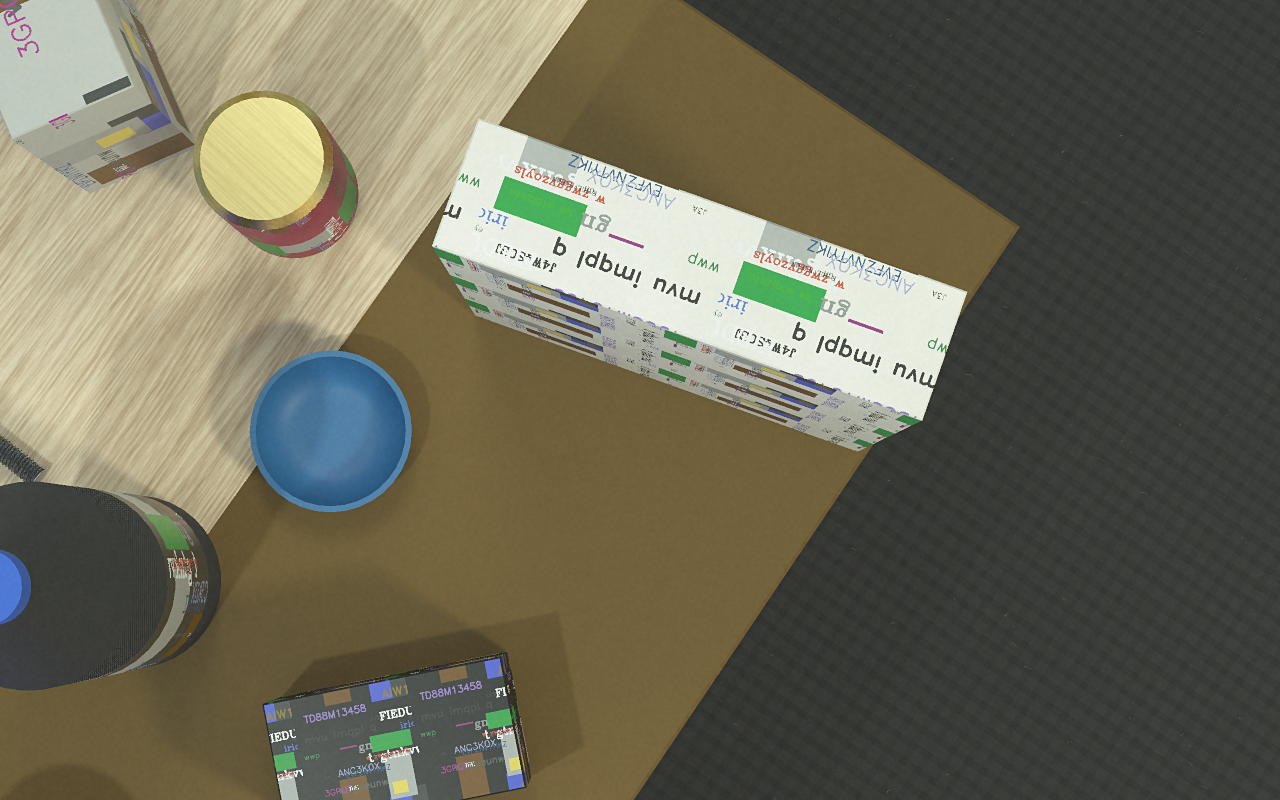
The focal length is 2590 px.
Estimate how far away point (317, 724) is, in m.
1.25
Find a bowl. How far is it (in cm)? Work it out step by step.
Pixel: (330, 431)
Opposite edges: (273, 488), (387, 374)
Span in the image = √((387 − 273)² + (488 − 374)²) = 161 px
Physical span ≈ 8.1 cm
Distance = focal length × physical span ÷ span in the image = 2590 × 8.1 ÷ 161 = 130.3 cm
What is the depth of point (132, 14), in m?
1.30
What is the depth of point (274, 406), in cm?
131.4
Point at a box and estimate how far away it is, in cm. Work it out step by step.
Pixel: (693, 291)
Opposite edges: (447, 206), (935, 379)
Span in the image = √((935 − 447)² + (379 − 206)²) = 518 px
Physical span ≈ 20.7 cm
Distance = focal length × physical span ÷ span in the image = 2590 × 20.7 ÷ 518 = 103.5 cm
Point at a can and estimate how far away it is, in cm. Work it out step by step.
Pixel: (275, 174)
Opposite edges: (229, 222), (325, 126)
Span in the image = √((325 − 229)² + (222 − 126)²) = 136 px
Physical span ≈ 6.4 cm
Distance = focal length × physical span ÷ span in the image = 2590 × 6.4 ÷ 136 = 121.9 cm
